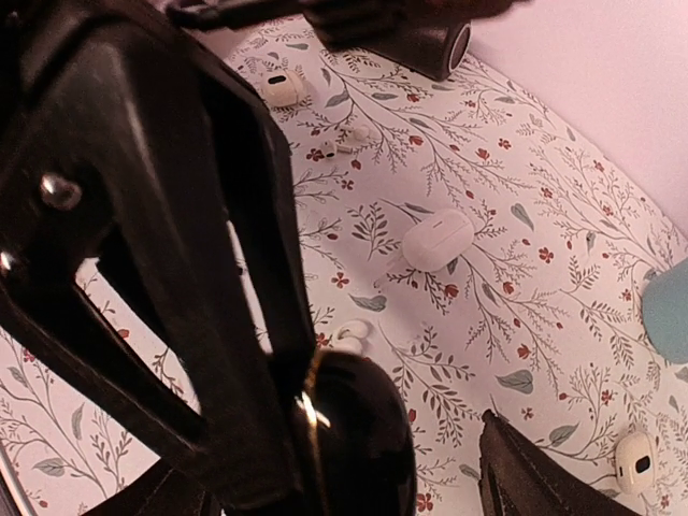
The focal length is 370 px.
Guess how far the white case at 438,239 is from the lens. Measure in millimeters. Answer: 274mm
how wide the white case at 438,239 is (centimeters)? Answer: 3.8cm
